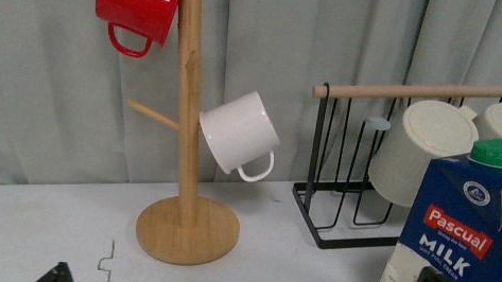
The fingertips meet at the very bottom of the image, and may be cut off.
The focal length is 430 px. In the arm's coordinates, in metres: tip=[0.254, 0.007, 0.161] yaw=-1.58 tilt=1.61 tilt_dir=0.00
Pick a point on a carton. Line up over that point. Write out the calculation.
Carton: at (469, 227)
Going straight down, the gripper lands: below the image
Error right in the image ≈ 0.175 m
Error up in the image ≈ 0.153 m
Image right, in the arm's axes = (cos(yaw), sin(yaw)) = (cos(-1.58), sin(-1.58)) = (-0.009, -1.000)
Image up, in the arm's axes = (-sin(yaw), cos(yaw)) = (1.000, -0.009)
Move = error right × image right + error up × image up = 0.175 × (-0.009, -1.000) + 0.153 × (1.000, -0.009) = (0.151, -0.176) m
Goal = tip + move = (0.254, 0.007) + (0.151, -0.176) = (0.405, -0.169) m
Distance to move = √(0.151² + (-0.176)²) = 0.232 m
Lined up already (within 0.02 m)? 0.232 ≥ 0.02, so no
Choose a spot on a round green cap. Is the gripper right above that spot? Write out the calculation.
Round green cap: at (496, 152)
Going straight down, the gripper lands: below the image
Error right in the image ≈ 0.183 m
Error up in the image ≈ 0.166 m
Image right, in the arm's axes = (cos(yaw), sin(yaw)) = (cos(-1.58), sin(-1.58)) = (-0.009, -1.000)
Image up, in the arm's axes = (-sin(yaw), cos(yaw)) = (1.000, -0.009)
Move = error right × image right + error up × image up = 0.183 × (-0.009, -1.000) + 0.166 × (1.000, -0.009) = (0.164, -0.184) m
Goal = tip + move = (0.254, 0.007) + (0.164, -0.184) = (0.418, -0.177) m
Distance to move = √(0.164² + (-0.184)²) = 0.246 m
Lined up (within 0.02 m)? 0.246 ≥ 0.02, so no
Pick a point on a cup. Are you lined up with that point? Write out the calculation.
Cup: at (238, 130)
Going straight down, the gripper lands: below the image
Error right in the image ≈ 0.034 m
Error up in the image ≈ 0.316 m
Image right, in the arm's axes = (cos(yaw), sin(yaw)) = (cos(-1.58), sin(-1.58)) = (-0.009, -1.000)
Image up, in the arm's axes = (-sin(yaw), cos(yaw)) = (1.000, -0.009)
Move = error right × image right + error up × image up = 0.034 × (-0.009, -1.000) + 0.316 × (1.000, -0.009) = (0.316, -0.037) m
Goal = tip + move = (0.254, 0.007) + (0.316, -0.037) = (0.570, -0.030) m
Distance to move = √(0.316² + (-0.037)²) = 0.318 m
Lined up (within 0.02 m)? 0.318 ≥ 0.02, so no
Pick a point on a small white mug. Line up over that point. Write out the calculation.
Small white mug: at (432, 130)
Going straight down, the gripper lands: below the image
Error right in the image ≈ 0.224 m
Error up in the image ≈ 0.309 m
Image right, in the arm's axes = (cos(yaw), sin(yaw)) = (cos(-1.58), sin(-1.58)) = (-0.009, -1.000)
Image up, in the arm's axes = (-sin(yaw), cos(yaw)) = (1.000, -0.009)
Move = error right × image right + error up × image up = 0.224 × (-0.009, -1.000) + 0.309 × (1.000, -0.009) = (0.307, -0.227) m
Goal = tip + move = (0.254, 0.007) + (0.307, -0.227) = (0.561, -0.220) m
Distance to move = √(0.307² + (-0.227)²) = 0.382 m
Lined up already (within 0.02 m)? 0.382 ≥ 0.02, so no
